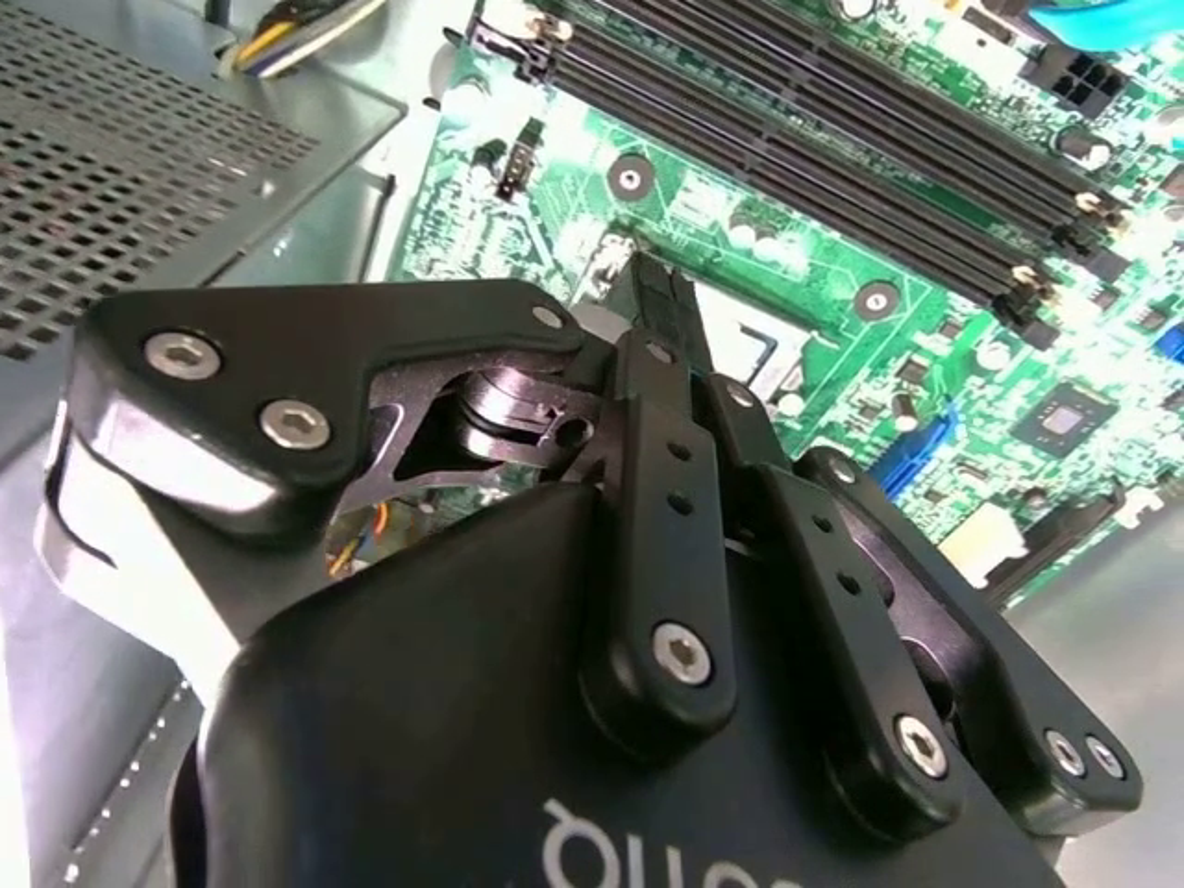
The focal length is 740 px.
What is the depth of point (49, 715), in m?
0.114
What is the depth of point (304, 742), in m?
0.054
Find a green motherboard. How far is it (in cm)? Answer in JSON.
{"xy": [1066, 424], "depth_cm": 22.0}
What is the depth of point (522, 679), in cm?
6.7
